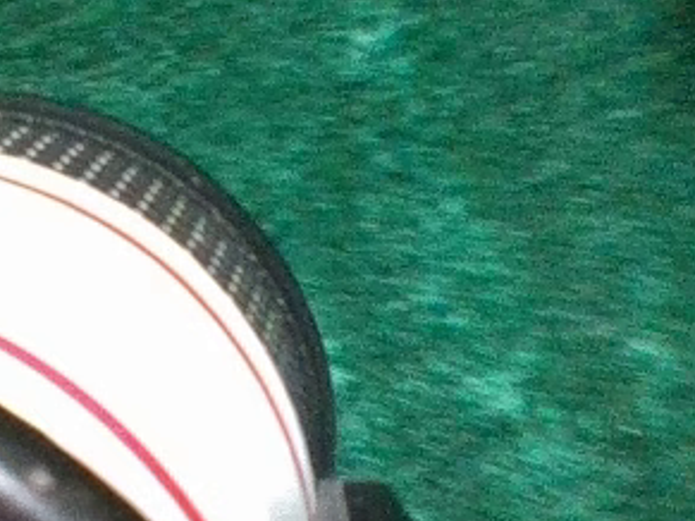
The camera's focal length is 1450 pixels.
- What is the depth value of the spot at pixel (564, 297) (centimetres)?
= 24.5
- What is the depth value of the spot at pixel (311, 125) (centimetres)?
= 23.9
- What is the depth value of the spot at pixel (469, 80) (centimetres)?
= 23.8
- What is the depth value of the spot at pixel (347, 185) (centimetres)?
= 24.1
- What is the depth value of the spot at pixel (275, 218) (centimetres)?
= 24.1
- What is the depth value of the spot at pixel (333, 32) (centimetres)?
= 23.6
